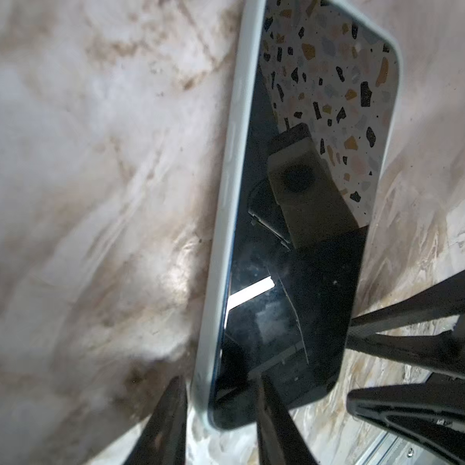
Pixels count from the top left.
**Question:** Gripper vs the phone at pixel (x=317, y=78) in the camera picture: move up or move down to point straight at it?
**Answer:** Up.

**Question:** From the fingertips, how far forward (along the gripper axis) is the phone at pixel (x=317, y=78) (inches)?
**Answer:** 1.8 inches.

**Question:** Does the phone at pixel (x=317, y=78) lie on the left-hand or right-hand side of the gripper?
**Answer:** Right.

